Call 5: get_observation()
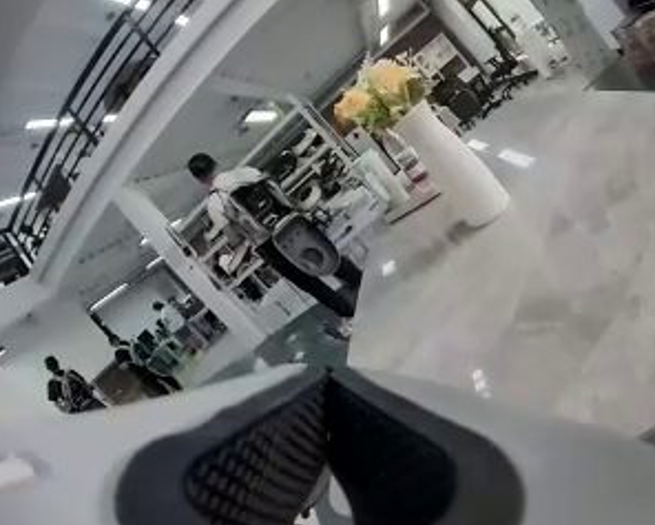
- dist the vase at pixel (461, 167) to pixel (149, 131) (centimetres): 360
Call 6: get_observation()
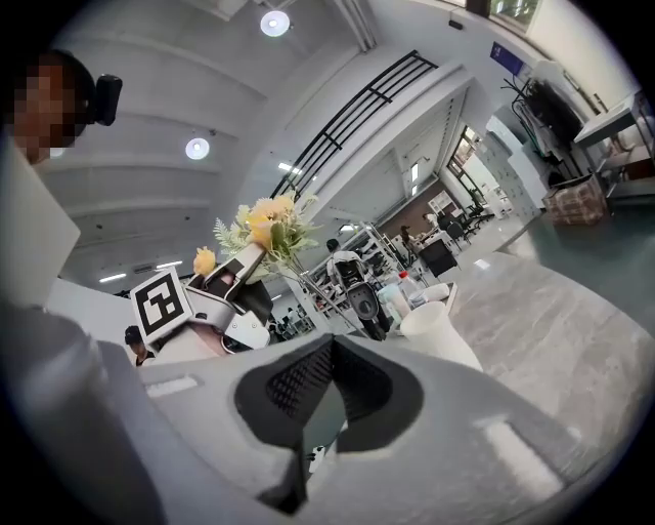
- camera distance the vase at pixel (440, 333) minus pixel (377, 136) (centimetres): -201
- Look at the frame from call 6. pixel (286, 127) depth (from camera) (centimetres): 341
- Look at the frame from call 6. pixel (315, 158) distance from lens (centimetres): 312
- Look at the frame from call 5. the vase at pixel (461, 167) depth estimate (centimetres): 55
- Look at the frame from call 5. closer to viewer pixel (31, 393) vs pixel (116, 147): pixel (116, 147)
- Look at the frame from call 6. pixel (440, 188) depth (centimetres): 528
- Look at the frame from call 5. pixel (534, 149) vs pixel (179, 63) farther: pixel (179, 63)
